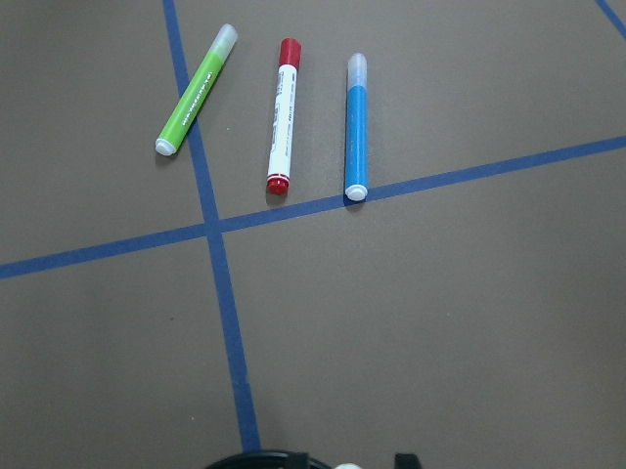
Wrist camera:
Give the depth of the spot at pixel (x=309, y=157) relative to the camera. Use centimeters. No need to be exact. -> I'd say 34cm.
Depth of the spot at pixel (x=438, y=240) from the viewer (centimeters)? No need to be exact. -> It's 31cm away.
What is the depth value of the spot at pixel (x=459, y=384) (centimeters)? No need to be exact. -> Approximately 27cm.
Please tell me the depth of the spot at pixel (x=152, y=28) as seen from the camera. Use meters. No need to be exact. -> About 0.39m from the camera.
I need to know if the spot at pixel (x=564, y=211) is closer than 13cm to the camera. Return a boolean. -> False
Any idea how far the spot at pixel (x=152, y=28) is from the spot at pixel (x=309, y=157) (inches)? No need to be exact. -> Close to 8in.
